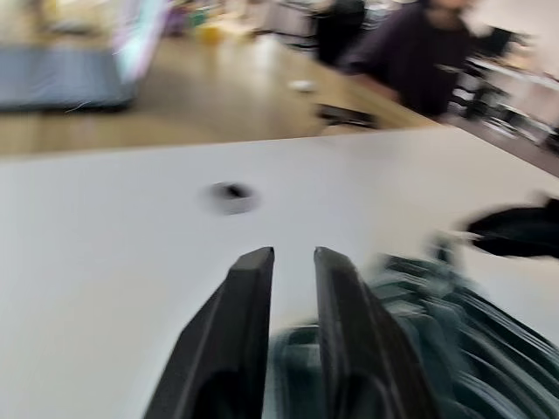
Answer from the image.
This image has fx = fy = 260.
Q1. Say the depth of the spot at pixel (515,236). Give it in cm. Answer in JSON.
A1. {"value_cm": 19.1}

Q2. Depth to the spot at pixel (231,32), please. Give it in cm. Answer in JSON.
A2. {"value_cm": 86.3}

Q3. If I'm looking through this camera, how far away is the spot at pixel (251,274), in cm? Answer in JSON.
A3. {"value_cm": 7.3}

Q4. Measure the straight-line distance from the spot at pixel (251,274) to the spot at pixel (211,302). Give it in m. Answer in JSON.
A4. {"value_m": 0.012}

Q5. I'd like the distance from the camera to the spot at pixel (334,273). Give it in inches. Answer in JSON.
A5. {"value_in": 2.9}

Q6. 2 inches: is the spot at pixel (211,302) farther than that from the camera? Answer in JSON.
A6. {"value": true}

